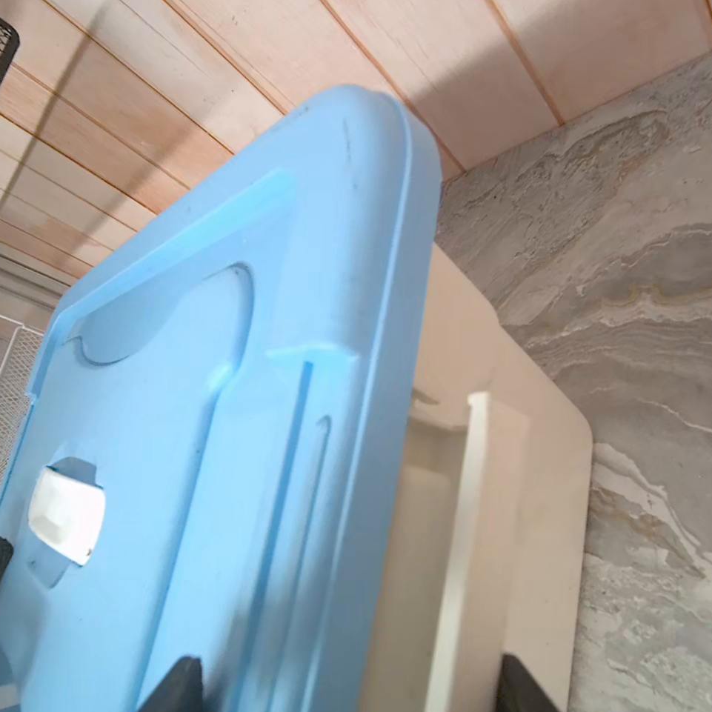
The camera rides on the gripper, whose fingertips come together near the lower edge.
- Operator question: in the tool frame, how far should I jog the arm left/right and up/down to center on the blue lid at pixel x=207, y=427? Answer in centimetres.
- 3.3 cm left and 2.5 cm up.
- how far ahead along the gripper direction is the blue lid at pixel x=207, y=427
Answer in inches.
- About 1.9 in.
